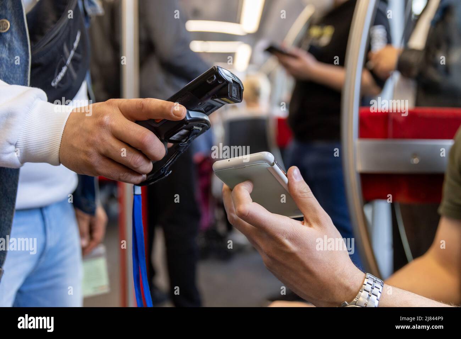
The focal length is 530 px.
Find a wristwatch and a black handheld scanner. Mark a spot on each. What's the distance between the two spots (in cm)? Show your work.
Wristwatch: pixel (367, 293), depth ≈ 64.1 cm
Black handheld scanner: pixel (195, 116), depth ≈ 59.2 cm
Difference in the image plane ≈ 29.2 cm
Depth difference = 64.1 - 59.2 = 4.9 cm
Straight-line distance = √(difference in the image plane² + depth difference²) = √(29.2² + 4.9²) = 29.6 cm
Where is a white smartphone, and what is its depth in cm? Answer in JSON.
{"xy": [261, 181], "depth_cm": 63.0}
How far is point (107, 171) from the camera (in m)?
0.58
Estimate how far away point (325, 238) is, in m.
0.63
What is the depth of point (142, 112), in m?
0.56
